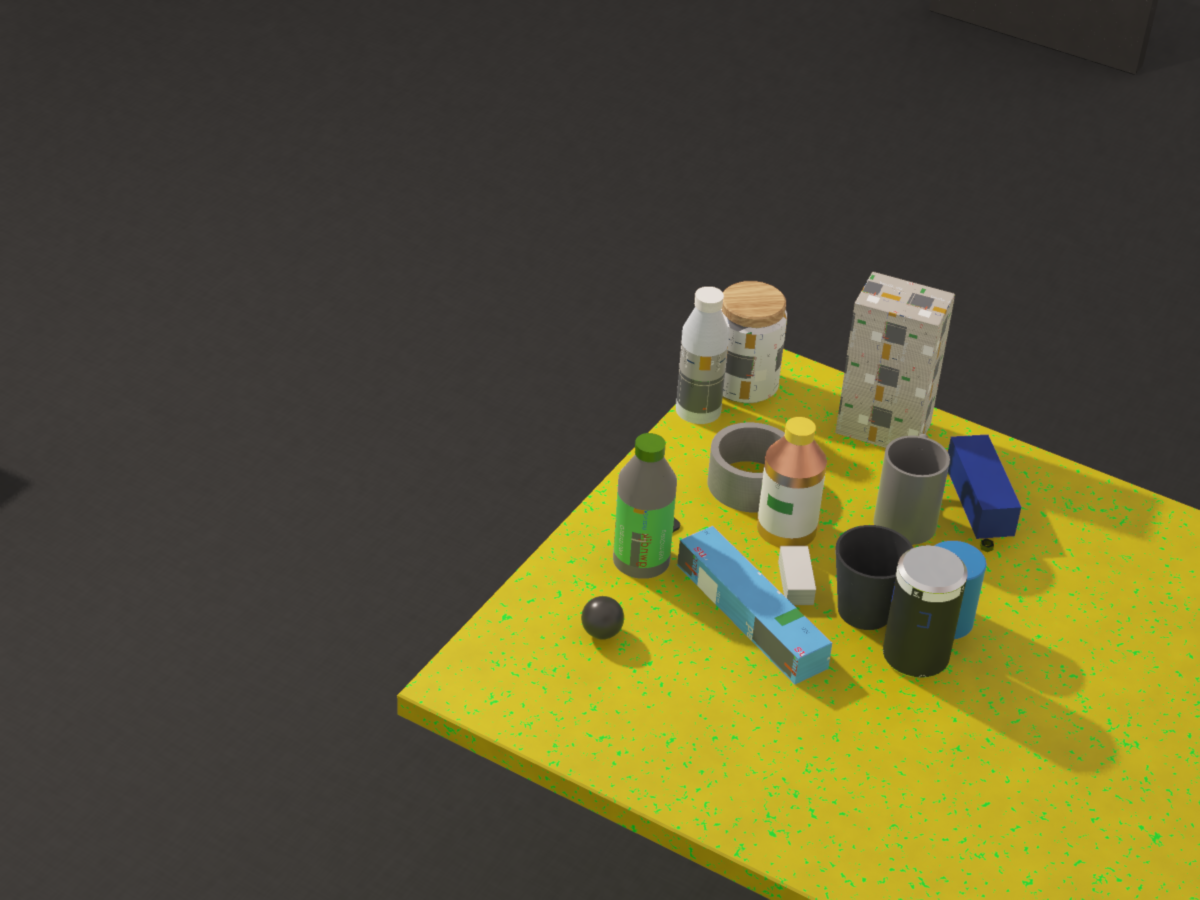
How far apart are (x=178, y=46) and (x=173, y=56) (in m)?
0.041

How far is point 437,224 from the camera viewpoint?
150.67 inches

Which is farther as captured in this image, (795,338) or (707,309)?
(795,338)

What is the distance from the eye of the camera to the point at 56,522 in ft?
10.419

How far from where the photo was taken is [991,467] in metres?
2.275

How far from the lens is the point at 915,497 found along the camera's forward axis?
2.193 m

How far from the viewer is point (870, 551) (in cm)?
214.7

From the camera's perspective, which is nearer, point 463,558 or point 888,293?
point 888,293

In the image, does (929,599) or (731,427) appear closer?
(929,599)

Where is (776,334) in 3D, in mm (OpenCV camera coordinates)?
(194, -127, 2349)

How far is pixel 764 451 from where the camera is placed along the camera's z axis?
2.315 m

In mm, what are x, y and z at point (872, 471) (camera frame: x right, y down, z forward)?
(297, 23, 2325)

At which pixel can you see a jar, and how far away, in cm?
(753,340), 234.2 cm

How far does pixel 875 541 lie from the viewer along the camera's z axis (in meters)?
2.140

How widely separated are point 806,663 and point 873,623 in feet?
0.341

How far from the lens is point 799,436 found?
2.146m

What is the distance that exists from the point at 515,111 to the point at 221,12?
705 millimetres

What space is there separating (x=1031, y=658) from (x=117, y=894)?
47.72 inches
